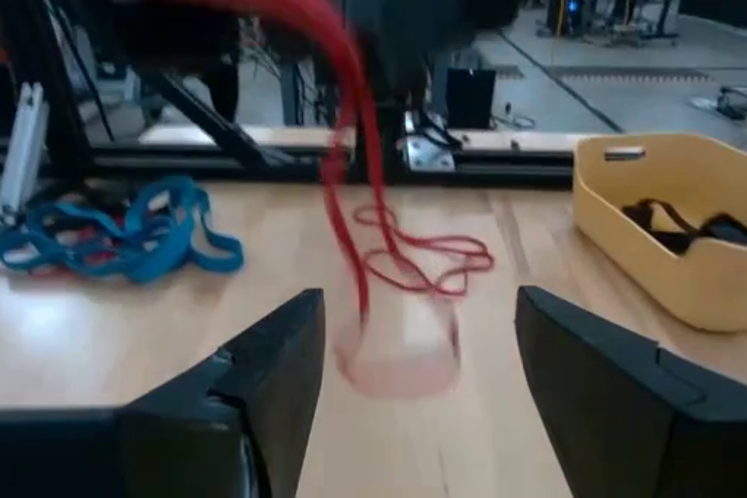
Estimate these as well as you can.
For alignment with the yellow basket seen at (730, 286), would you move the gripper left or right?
Right
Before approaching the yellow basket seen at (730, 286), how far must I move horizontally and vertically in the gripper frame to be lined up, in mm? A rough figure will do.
Right: 225 mm, down: 85 mm
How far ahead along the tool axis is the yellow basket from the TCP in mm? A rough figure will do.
182 mm
